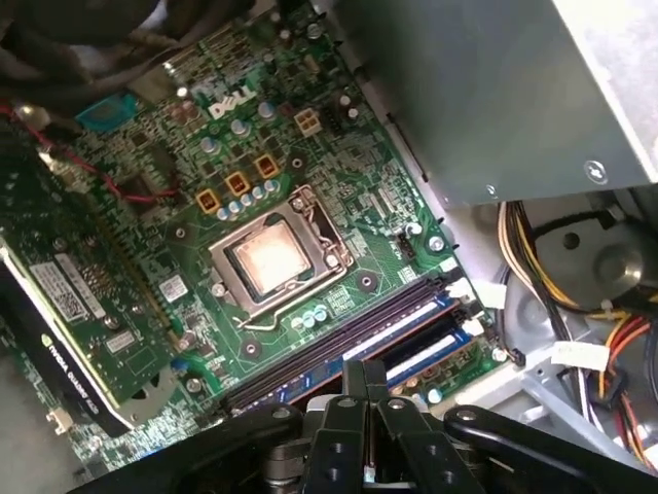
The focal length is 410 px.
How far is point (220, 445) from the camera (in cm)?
9.2
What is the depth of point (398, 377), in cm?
20.3
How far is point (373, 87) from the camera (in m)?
0.224
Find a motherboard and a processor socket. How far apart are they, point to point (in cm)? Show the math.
Motherboard: pixel (231, 237), depth ≈ 22.0 cm
Processor socket: pixel (289, 252), depth ≈ 21.9 cm
Offset across the image ≈ 3.2 cm
Depth offset = 22.0 - 21.9 = 0.1 cm
Total distance = sqrt(offset across the image^2 + depth offset^2) = sqrt(3.2^2 + 0.1^2) = 3.2 cm
